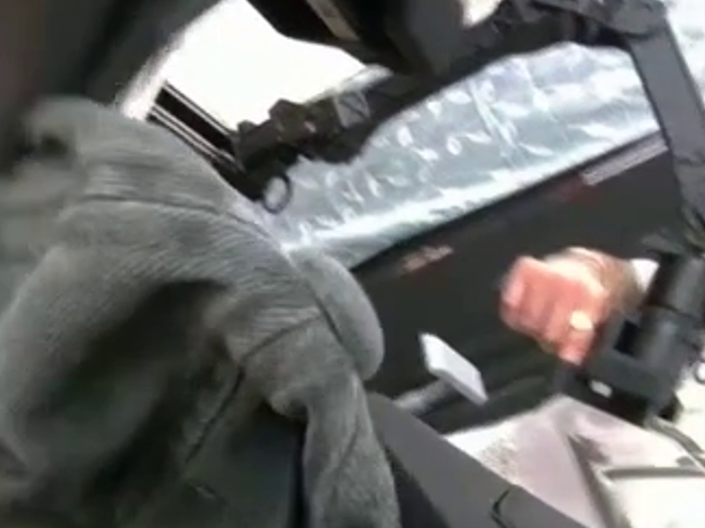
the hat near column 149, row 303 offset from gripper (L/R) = 2.6 centimeters to the left
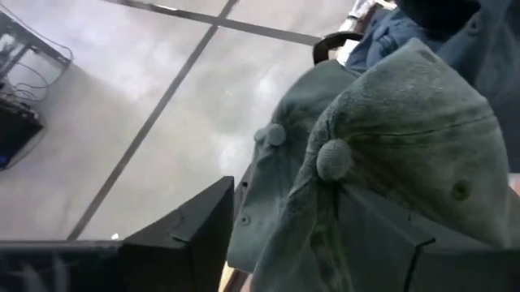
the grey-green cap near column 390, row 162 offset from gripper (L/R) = 4.4 centimeters to the right
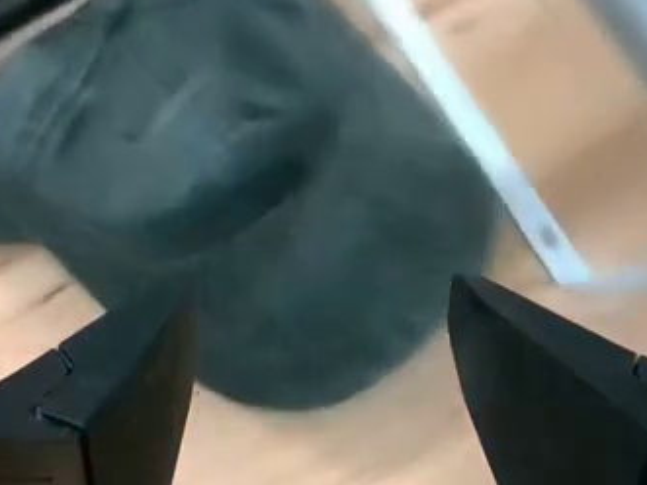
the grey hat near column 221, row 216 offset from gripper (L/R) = 2.8 centimeters to the left
